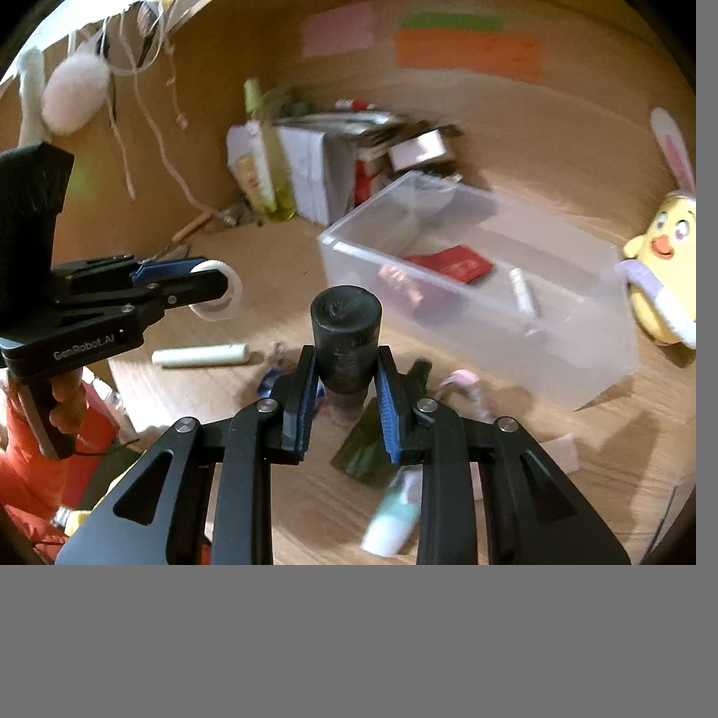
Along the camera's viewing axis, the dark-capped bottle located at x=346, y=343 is 9.2 centimetres out.
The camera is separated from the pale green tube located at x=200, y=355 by 21.4 centimetres.
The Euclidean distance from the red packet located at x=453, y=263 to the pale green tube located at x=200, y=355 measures 26.4 centimetres.
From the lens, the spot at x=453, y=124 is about 28.2 centimetres away.
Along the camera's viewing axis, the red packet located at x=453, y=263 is 26.5 centimetres out.
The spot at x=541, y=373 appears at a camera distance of 14.9 centimetres.
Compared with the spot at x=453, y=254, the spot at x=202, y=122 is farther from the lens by 6.7 centimetres.
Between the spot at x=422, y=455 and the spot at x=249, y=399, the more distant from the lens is the spot at x=249, y=399.
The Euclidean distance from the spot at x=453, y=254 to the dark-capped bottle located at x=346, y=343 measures 23.0 centimetres.
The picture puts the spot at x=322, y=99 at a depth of 39.4 centimetres.
